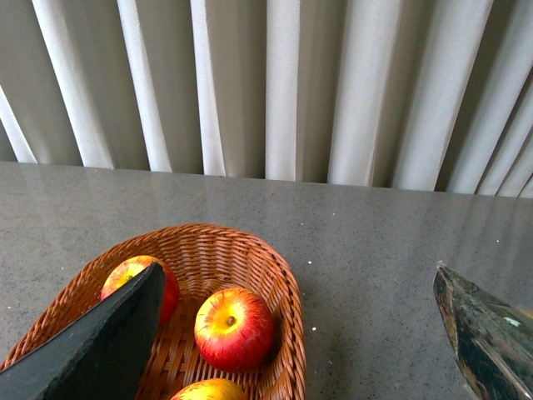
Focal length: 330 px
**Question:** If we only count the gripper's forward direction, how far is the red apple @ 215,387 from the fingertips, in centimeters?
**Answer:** 5.6

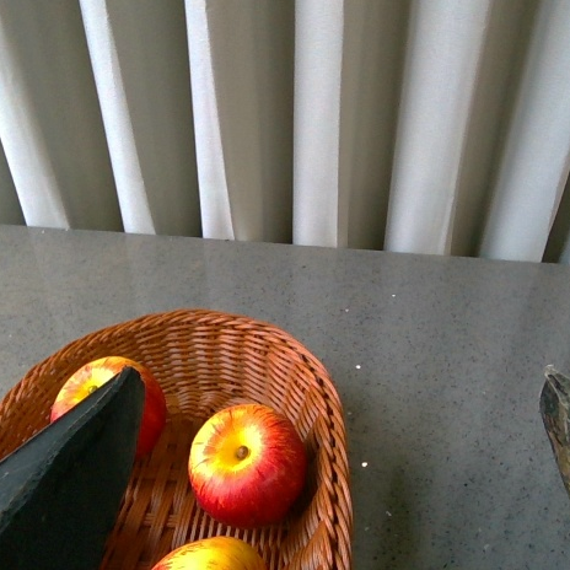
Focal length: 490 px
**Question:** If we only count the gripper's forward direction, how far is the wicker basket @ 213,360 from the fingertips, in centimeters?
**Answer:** 24.8

